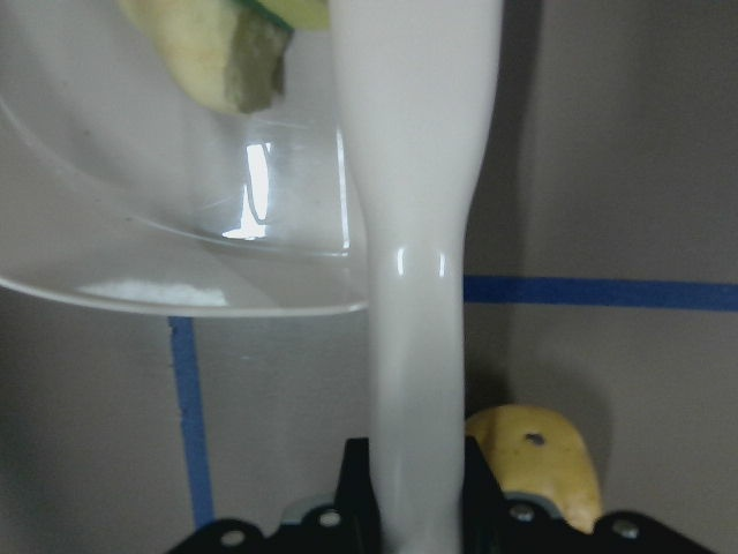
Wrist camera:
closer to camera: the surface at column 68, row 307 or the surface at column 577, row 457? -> surface at column 577, row 457
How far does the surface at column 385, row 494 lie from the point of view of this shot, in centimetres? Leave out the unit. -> 12.1
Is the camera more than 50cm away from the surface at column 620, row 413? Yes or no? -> No.
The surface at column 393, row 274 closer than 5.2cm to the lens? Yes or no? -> No.
